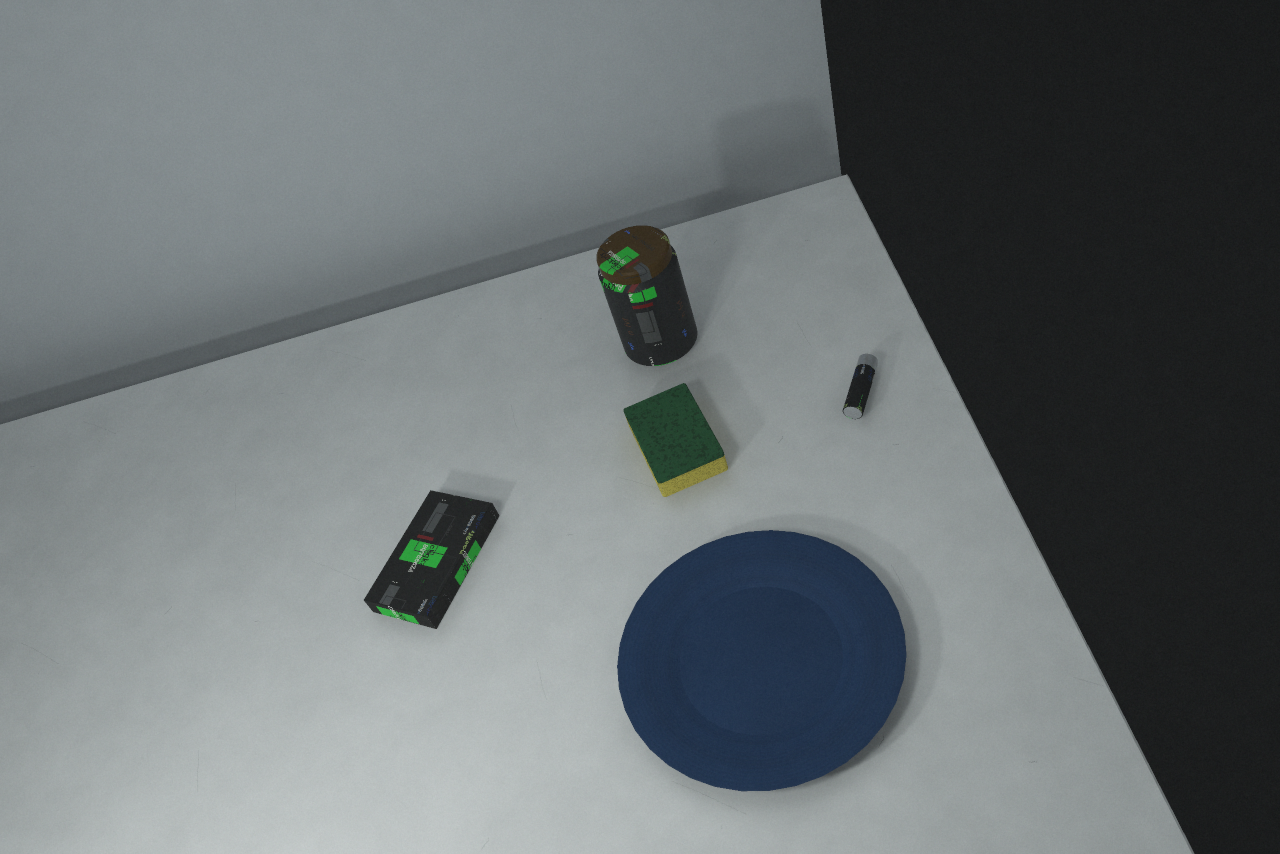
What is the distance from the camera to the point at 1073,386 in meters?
1.852

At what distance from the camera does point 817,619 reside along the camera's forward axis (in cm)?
83.8

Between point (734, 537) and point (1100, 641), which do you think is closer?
point (734, 537)

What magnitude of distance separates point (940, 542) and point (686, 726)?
0.252 metres

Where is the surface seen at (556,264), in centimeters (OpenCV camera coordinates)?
(-9.4, -18.4, 121.2)

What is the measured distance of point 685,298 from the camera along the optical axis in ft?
3.384

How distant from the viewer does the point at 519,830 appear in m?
0.788

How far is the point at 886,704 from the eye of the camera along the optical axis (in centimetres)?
76.7

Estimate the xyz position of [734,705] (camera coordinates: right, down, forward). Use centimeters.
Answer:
(7.1, 20.9, 80.7)

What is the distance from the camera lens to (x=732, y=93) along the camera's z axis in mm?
1192

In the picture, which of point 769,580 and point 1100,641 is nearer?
point 769,580

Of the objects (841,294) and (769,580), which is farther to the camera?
(841,294)

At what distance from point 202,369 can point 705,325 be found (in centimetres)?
59.4

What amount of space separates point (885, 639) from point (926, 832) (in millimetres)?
141

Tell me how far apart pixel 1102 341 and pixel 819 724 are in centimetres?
136.8

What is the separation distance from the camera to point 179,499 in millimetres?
1107

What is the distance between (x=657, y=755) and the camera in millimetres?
783
